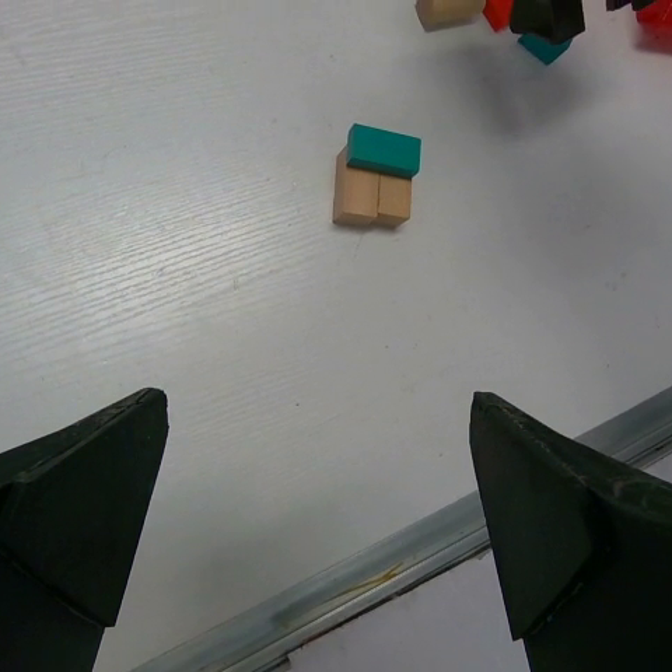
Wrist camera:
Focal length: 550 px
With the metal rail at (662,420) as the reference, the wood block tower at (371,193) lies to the left in the picture.
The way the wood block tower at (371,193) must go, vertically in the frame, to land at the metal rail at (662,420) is down.
